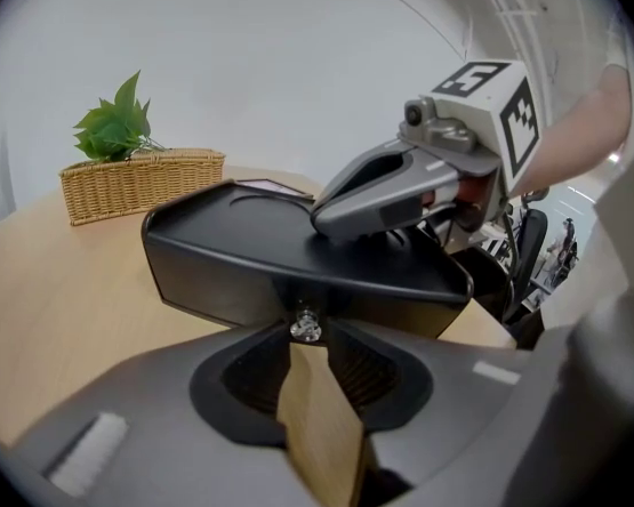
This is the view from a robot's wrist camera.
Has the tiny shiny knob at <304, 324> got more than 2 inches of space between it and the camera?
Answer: yes
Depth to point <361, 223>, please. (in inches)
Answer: ~4.6 inches
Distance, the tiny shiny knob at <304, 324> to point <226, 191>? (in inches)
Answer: ~6.5 inches
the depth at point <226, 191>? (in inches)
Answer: ~6.9 inches
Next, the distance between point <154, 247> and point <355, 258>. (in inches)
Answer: ~5.5 inches
